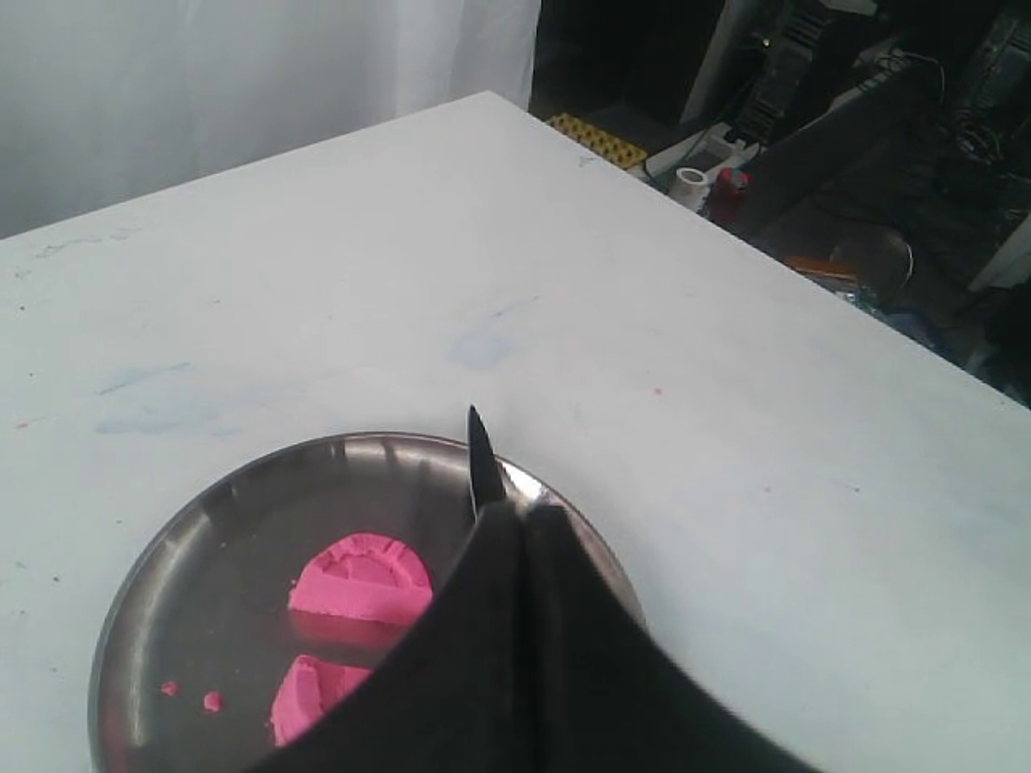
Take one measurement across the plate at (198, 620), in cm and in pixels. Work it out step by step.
True size ≈ 23.5 cm
Edges: (93, 741), (453, 441)
Size in the image = √((453 − 93)² + (741 − 441)²) = 469 px
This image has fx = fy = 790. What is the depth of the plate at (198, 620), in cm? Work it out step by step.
Depth = focal length × true size ÷ size in the image = 790 × 23.5 ÷ 469 = 39.6 cm
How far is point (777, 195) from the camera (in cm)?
248.1
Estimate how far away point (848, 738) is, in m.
0.415
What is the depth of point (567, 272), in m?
0.687
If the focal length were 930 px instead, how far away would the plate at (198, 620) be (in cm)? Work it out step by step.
Depth = focal length × true size ÷ size in the image = 930 × 23.5 ÷ 469 = 46.6 cm
